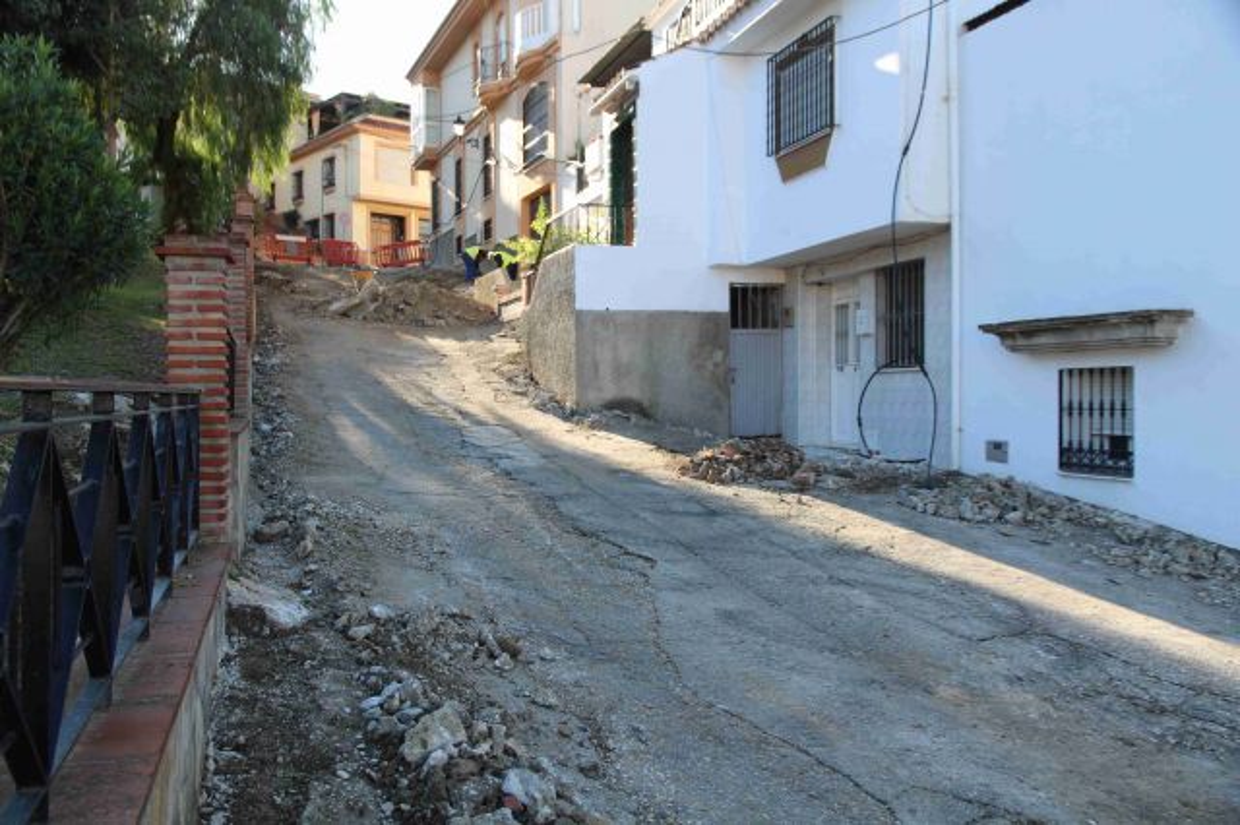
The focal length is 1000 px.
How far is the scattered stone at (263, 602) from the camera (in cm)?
480.9
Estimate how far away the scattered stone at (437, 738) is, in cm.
367.6
